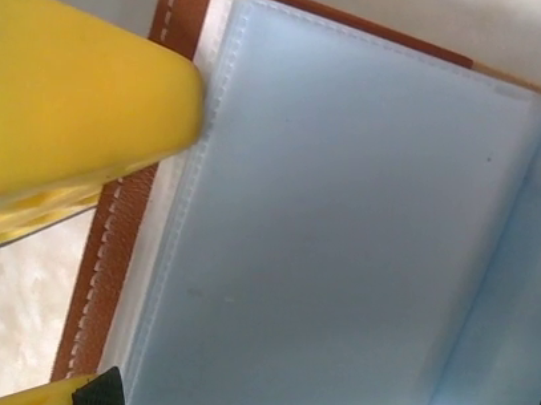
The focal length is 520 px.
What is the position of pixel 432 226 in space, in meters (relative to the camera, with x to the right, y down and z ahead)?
(0.029, 0.004, 0.092)

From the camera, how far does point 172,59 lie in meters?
0.090

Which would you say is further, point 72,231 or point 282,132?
point 72,231

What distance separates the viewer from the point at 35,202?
3.60 inches

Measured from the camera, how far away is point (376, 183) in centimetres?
9.2

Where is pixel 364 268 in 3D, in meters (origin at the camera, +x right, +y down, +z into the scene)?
(0.017, 0.012, 0.095)

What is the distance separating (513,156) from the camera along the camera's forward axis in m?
0.089

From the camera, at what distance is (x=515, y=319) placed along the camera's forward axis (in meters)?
0.093

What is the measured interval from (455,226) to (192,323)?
5.2 cm

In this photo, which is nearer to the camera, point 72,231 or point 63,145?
point 63,145

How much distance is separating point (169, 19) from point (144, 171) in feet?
0.092

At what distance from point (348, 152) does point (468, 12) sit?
0.046 m

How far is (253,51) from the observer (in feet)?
0.295

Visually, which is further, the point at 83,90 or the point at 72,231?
the point at 72,231

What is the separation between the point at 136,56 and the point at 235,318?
49 millimetres

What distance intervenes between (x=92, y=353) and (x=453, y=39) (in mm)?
101

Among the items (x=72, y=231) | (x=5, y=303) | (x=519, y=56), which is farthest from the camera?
(x=5, y=303)

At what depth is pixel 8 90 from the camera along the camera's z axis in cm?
7.8

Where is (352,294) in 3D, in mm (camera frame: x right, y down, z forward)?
(15, 17, 96)

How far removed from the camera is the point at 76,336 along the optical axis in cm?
11.1

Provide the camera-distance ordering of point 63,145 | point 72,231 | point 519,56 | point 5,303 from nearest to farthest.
point 63,145 → point 519,56 → point 72,231 → point 5,303

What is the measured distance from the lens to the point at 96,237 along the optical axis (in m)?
0.106

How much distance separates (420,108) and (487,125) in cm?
1.2
